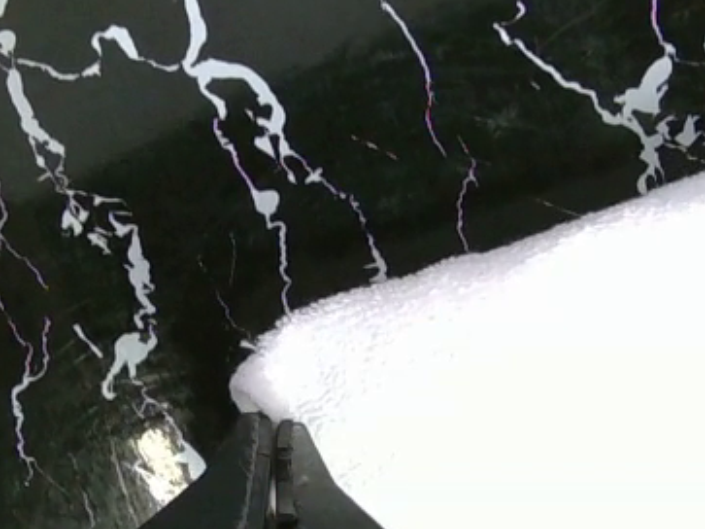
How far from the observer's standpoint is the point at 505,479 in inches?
6.36

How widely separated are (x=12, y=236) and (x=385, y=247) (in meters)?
0.104

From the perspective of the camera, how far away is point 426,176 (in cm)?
21.9

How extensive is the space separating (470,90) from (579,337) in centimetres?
9.2

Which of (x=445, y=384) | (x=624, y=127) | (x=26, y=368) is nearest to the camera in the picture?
(x=445, y=384)

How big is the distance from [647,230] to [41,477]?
169 millimetres

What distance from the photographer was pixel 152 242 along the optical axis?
20.9 cm

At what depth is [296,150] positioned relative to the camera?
0.701ft

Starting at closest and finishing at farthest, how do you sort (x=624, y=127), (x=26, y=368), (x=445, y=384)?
(x=445, y=384) < (x=26, y=368) < (x=624, y=127)

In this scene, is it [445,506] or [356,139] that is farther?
[356,139]

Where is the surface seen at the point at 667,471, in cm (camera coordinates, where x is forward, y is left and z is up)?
(17.0, -7.0, -4.6)

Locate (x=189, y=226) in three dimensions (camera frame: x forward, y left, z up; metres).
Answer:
(0.210, 0.046, 0.010)

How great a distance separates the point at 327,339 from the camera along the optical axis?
0.145 meters

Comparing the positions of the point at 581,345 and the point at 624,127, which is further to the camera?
the point at 624,127

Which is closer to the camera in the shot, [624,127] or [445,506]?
[445,506]

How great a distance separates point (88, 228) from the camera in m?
0.206

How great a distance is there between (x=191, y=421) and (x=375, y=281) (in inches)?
2.60

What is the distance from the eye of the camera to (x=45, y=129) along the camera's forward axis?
0.670ft

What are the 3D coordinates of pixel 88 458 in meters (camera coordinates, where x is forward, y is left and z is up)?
(0.207, 0.076, -0.055)

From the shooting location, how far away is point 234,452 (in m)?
0.118

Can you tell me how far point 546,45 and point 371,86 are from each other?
0.050m

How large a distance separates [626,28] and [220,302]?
0.449ft

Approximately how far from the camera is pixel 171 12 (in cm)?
20.8
